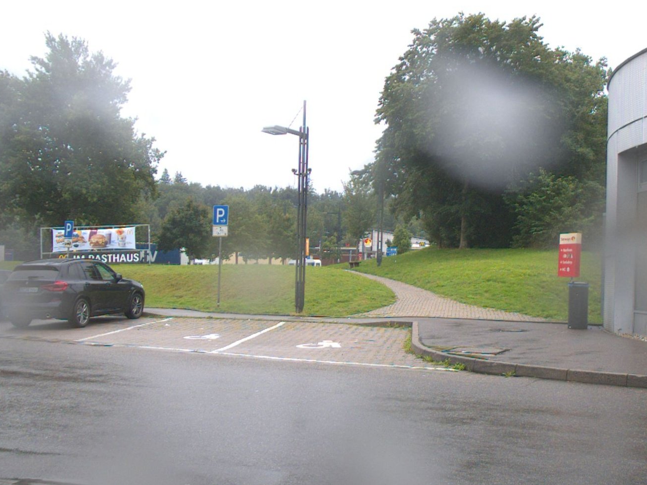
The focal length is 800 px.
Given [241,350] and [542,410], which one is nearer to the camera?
[542,410]

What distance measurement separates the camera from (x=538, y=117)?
4059 centimetres

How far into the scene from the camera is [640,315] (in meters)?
16.2

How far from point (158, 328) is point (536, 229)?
28495mm

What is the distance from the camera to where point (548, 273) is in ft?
97.6

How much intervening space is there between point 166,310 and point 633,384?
1715 centimetres

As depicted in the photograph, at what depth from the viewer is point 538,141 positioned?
45.0m

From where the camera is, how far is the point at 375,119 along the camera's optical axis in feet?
153

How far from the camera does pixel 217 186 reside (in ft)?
83.3

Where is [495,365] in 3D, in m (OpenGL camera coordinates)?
(2.48, -1.69, -11.40)

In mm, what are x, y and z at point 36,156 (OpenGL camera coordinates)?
(-18079, 5174, -51974)

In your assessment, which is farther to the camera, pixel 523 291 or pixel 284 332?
pixel 523 291

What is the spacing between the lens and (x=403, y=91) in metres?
43.4

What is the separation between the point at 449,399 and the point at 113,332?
1189 cm

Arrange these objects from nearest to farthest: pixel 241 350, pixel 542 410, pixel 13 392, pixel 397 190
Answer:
pixel 542 410, pixel 13 392, pixel 241 350, pixel 397 190

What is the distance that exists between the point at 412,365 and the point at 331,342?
379cm

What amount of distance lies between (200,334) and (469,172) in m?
28.6

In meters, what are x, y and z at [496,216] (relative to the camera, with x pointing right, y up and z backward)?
(10.67, 1.52, -48.90)

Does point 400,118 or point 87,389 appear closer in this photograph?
point 87,389

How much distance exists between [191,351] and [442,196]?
37476mm

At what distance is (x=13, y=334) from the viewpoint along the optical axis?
1920cm

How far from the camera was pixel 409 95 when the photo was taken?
42686mm

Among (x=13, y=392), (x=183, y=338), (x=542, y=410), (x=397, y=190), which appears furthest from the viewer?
(x=397, y=190)
